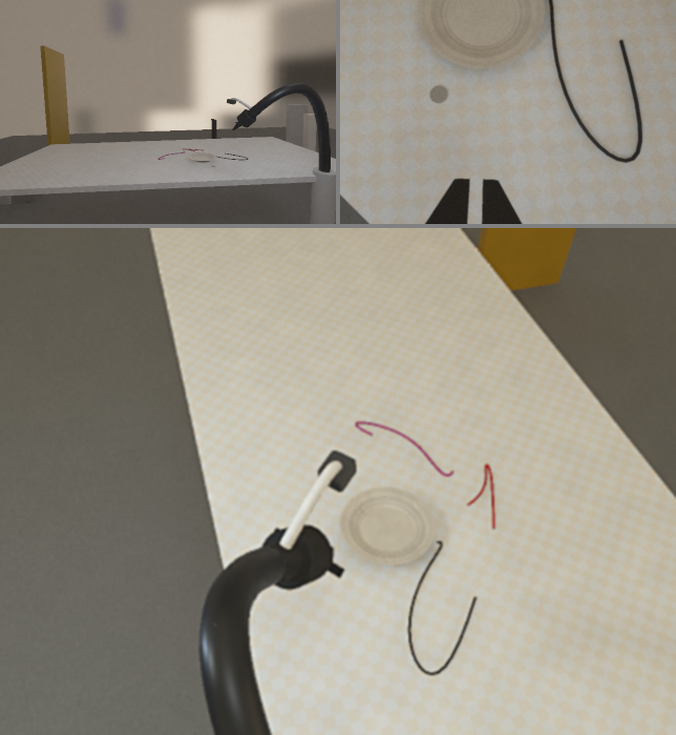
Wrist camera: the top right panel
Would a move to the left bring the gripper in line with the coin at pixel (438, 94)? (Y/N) Y
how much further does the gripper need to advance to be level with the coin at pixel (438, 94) 19.6 centimetres.
